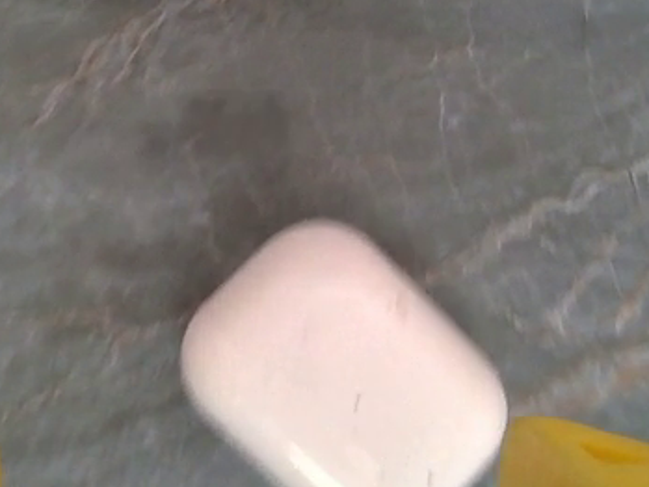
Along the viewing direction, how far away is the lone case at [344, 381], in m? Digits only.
0.133
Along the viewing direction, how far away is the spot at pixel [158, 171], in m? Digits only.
0.145
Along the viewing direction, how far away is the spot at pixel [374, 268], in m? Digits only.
0.137
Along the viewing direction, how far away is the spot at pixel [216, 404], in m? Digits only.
0.134
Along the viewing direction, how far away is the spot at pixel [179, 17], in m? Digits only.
0.141
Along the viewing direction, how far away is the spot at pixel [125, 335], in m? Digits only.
0.148
